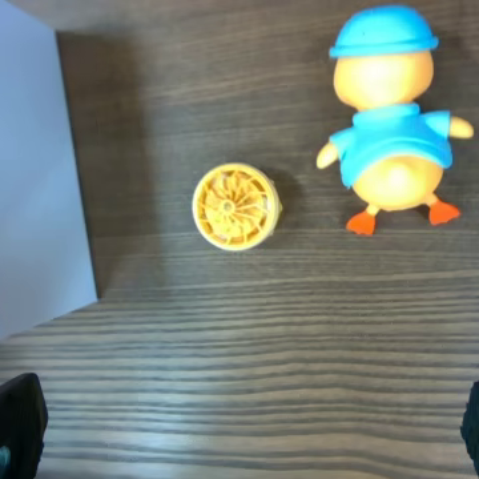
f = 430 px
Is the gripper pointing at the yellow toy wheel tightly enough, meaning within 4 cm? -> Yep
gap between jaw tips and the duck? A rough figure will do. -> It measures 15 cm.
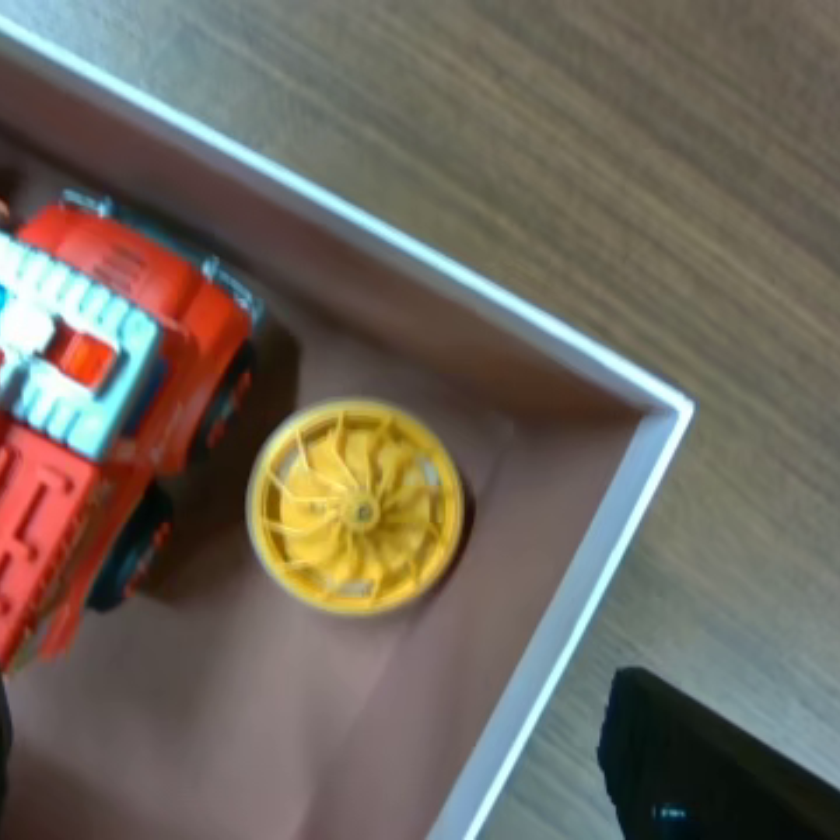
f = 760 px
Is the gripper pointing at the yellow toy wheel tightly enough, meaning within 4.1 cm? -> Yep
